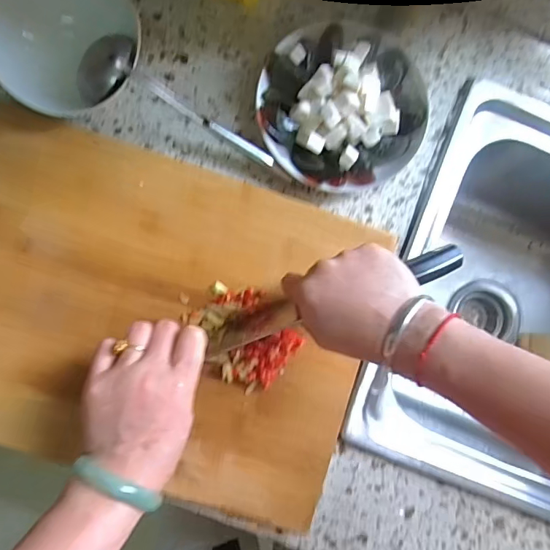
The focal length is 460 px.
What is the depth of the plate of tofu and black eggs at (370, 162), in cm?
45.1
